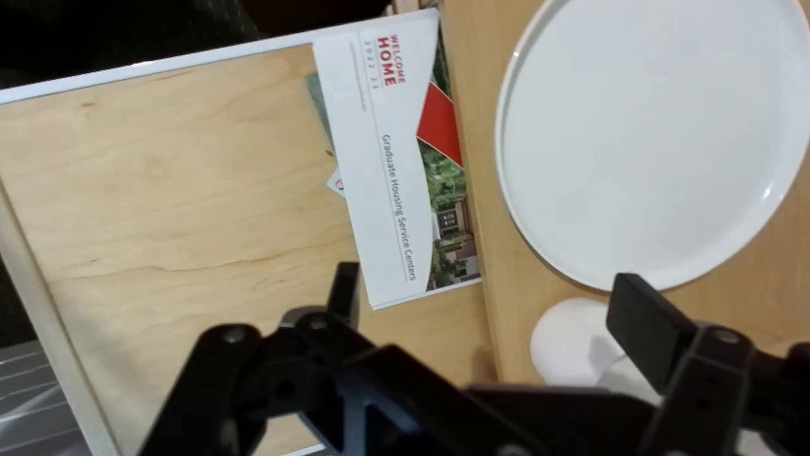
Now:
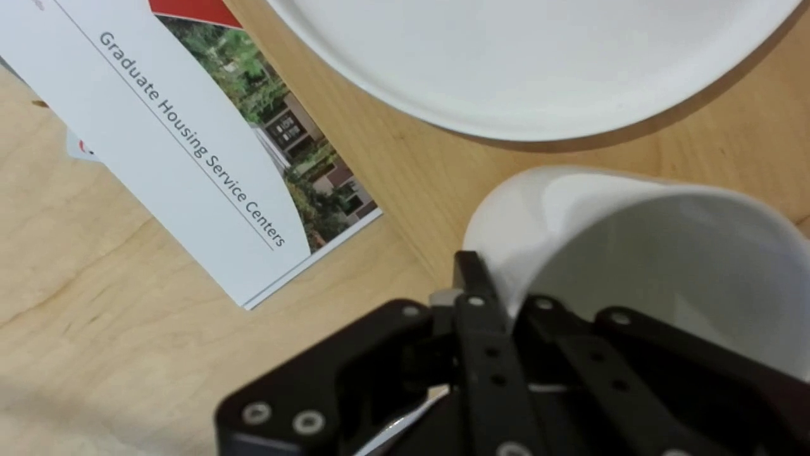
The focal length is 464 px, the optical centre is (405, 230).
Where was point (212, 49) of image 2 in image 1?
[434, 165]
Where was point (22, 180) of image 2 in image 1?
[295, 187]
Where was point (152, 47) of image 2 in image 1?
[405, 151]
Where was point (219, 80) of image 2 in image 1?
[429, 181]
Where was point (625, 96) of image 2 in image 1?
hidden
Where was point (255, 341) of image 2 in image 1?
[366, 330]
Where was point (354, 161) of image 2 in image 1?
[485, 255]
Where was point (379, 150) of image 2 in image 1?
[500, 254]
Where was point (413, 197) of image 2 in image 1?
[504, 285]
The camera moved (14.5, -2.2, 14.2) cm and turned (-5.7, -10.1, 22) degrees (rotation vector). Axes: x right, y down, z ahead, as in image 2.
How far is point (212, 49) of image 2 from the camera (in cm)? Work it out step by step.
Same point in image 1: (434, 165)
Lens distortion: small
With the camera's turn undone = (434, 165) rotated by (5.7, 10.1, -22) degrees = (480, 94)
Disparity in x = 480 − 212 = 268 px
Pixels from centre = 480 − 405 = 75 px
Depth = (focal length × move right − pixels from centre × move ahead) / disparity = (464 × 14.5 − 75 × 14.2) / 268 = (6728 − 1065) / 268 = 5663 / 268 = 21.1 cm
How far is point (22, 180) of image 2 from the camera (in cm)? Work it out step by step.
Same point in image 1: (295, 187)
Lens distortion: small
With the camera's turn undone = (295, 187) rotated by (5.7, 10.1, -22) degrees = (360, 171)
Disparity in x = 360 − 22 = 338 px
Pixels from centre = 360 − 405 = -45 px
Depth = (focal length × move right − pixels from centre × move ahead) / disparity = (464 × 14.5 − (-45) × 14.2) / 338 = (6728 − (-639)) / 338 = 7367 / 338 = 21.8 cm
